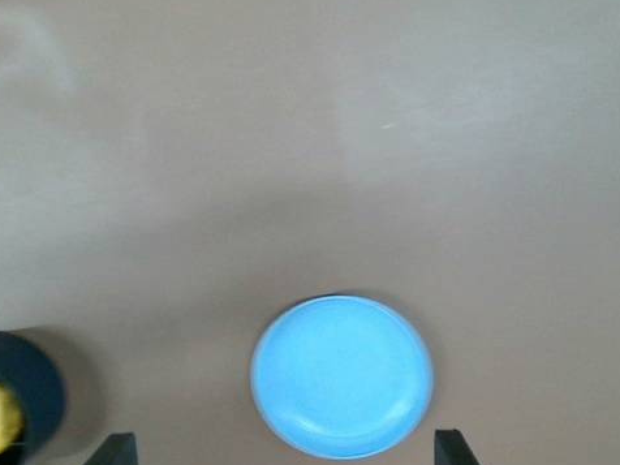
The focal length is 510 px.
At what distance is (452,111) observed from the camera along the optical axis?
529 mm

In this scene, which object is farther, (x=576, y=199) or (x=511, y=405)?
(x=511, y=405)

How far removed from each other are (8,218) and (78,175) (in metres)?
0.10

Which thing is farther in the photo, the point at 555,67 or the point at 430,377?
the point at 430,377

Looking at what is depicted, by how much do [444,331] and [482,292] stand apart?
0.200ft

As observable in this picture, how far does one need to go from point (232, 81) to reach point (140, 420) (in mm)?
422

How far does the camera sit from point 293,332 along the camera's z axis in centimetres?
57.2

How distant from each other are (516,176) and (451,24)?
17.0 centimetres

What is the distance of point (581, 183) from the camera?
1.723ft

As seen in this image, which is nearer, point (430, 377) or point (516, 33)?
point (516, 33)

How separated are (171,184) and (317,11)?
0.795 ft

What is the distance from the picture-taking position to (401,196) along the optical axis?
0.55m

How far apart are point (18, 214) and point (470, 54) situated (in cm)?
53.7

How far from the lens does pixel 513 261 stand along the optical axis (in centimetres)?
54.5

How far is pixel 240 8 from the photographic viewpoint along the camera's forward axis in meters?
0.54

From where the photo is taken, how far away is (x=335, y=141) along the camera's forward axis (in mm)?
546

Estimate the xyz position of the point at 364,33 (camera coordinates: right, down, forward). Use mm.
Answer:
(56, -205, 526)

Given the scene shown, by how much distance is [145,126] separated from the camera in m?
0.56

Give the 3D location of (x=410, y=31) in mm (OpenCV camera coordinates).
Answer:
(103, -205, 521)

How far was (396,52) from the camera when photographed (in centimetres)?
52.6

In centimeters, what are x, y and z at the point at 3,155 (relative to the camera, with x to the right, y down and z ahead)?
(-35.3, -8.8, 58.7)
